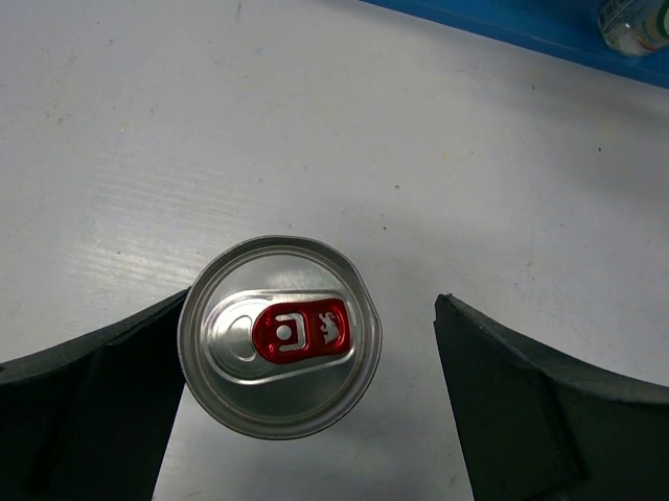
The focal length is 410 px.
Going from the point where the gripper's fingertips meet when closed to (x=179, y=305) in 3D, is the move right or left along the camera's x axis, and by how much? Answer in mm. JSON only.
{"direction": "left", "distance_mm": 42}

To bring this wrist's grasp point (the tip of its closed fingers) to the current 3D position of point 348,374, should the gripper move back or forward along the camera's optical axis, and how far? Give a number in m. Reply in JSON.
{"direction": "back", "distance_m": 0.043}

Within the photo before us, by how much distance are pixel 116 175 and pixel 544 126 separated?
0.298 meters

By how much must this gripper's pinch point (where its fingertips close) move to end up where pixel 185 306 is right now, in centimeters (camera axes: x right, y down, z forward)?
(-3.2, -0.4, -4.5)

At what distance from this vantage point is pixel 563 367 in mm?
82

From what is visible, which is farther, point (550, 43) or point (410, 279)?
point (550, 43)

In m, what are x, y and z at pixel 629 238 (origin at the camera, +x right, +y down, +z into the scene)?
(0.219, -0.011, 0.299)

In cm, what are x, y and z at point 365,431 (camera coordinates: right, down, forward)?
(1.8, 10.1, 23.0)

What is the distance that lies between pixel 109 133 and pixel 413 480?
26.8 cm

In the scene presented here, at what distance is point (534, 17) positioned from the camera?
316 millimetres

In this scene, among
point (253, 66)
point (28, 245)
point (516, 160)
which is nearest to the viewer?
point (28, 245)

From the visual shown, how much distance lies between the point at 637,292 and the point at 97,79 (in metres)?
0.387

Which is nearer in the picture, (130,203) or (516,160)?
(130,203)

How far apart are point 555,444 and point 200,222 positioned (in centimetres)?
21.2

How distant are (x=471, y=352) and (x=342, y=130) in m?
0.195

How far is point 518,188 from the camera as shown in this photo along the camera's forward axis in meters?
0.289

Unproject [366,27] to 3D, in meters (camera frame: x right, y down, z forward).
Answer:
(0.024, -0.163, 0.294)

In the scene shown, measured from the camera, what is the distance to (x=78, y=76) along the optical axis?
244 mm

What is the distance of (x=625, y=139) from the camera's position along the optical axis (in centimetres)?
32.0

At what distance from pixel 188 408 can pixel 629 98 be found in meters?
0.398

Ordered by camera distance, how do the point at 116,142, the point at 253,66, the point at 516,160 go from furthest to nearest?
the point at 516,160 → the point at 253,66 → the point at 116,142

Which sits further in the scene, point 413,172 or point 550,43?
point 550,43

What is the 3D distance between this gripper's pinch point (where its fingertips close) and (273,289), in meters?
0.041

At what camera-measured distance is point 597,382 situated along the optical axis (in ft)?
0.234

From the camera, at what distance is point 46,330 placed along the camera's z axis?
0.210 meters

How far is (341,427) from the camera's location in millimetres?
228

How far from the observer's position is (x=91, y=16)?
0.254m
